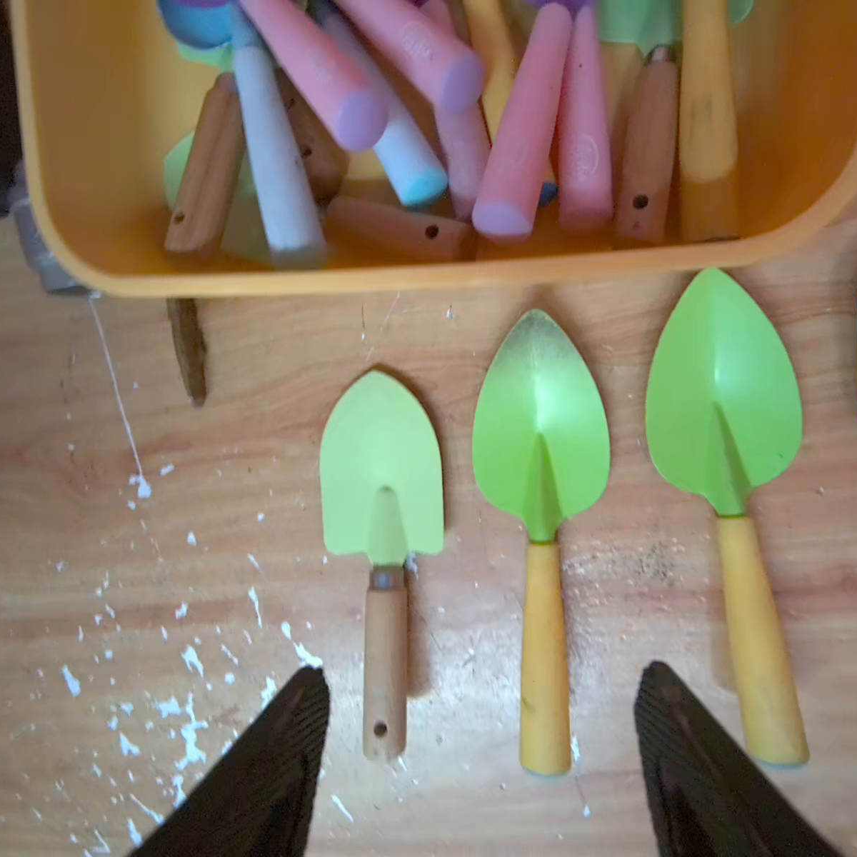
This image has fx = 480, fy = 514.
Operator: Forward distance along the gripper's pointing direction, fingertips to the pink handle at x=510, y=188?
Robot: 14.8 cm
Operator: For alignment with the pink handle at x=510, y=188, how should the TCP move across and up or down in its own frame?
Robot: 0.9 cm to the right, 7.9 cm up
